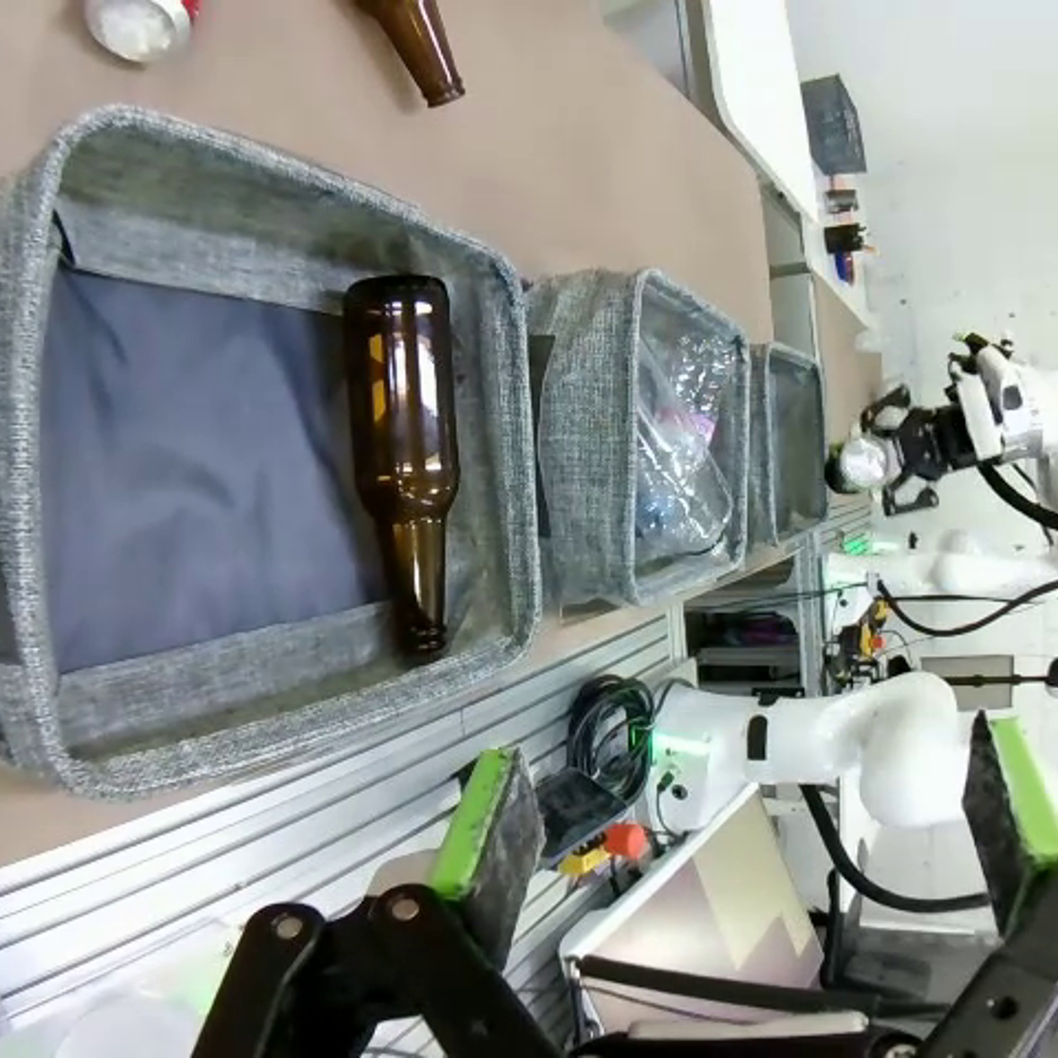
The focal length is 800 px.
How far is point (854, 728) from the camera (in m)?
0.93
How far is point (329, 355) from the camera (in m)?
0.39
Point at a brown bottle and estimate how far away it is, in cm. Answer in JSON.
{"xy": [395, 314], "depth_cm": 37.2}
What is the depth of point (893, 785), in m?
0.84
